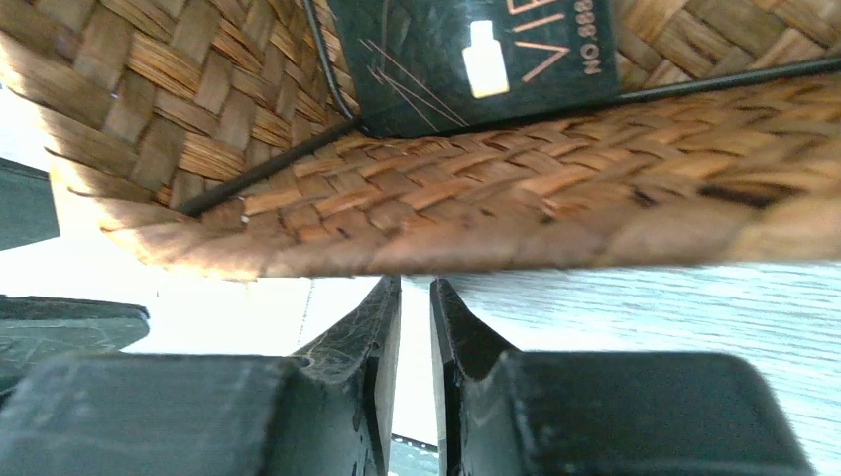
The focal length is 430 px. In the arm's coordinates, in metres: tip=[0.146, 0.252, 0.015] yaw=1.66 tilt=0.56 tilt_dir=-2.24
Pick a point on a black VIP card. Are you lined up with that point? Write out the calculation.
Black VIP card: pixel (462, 63)
Spot straight below the gripper: (419, 280)
Error right in the image ~ 0.019 m
Error up in the image ~ 0.075 m
Image right, in the arm's axes = (cos(yaw), sin(yaw)) = (cos(1.66), sin(1.66)) = (-0.089, 0.996)
Image up, in the arm's axes = (-sin(yaw), cos(yaw)) = (-0.996, -0.089)
Move = error right * image right + error up * image up = 0.019 * (-0.089, 0.996) + 0.075 * (-0.996, -0.089) = (-0.076, 0.012) m
Goal = tip + move = (0.146, 0.252) + (-0.076, 0.012) = (0.070, 0.264) m
Length of the move = sqrt((-0.076)**2 + 0.012**2) = 0.077 m
Lined up (within 0.02 m)? 0.077 >= 0.02, so no
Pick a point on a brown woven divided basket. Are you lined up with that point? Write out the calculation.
Brown woven divided basket: pixel (174, 86)
Spot straight below the gripper: (419, 280)
Error right in the image ~ -0.024 m
Error up in the image ~ 0.073 m
Image right, in the arm's axes = (cos(yaw), sin(yaw)) = (cos(1.66), sin(1.66)) = (-0.089, 0.996)
Image up, in the arm's axes = (-sin(yaw), cos(yaw)) = (-0.996, -0.089)
Move = error right * image right + error up * image up = -0.024 * (-0.089, 0.996) + 0.073 * (-0.996, -0.089) = (-0.071, -0.030) m
Goal = tip + move = (0.146, 0.252) + (-0.071, -0.030) = (0.075, 0.222) m
Length of the move = sqrt((-0.071)**2 + (-0.030)**2) = 0.077 m
Lined up (within 0.02 m)? 0.077 >= 0.02, so no
